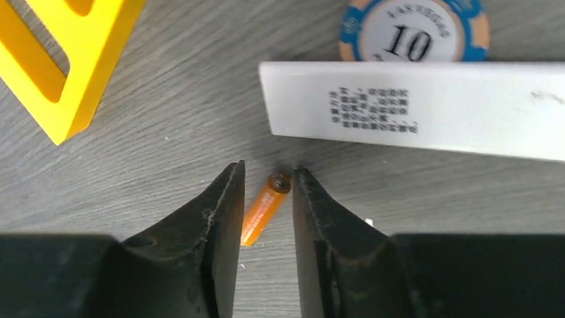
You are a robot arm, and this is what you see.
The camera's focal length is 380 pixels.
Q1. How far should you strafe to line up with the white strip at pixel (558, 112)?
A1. Right by 78 mm

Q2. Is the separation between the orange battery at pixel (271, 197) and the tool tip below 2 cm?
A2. Yes

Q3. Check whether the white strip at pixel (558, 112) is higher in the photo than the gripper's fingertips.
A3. Yes

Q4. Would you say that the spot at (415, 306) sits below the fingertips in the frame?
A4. Yes

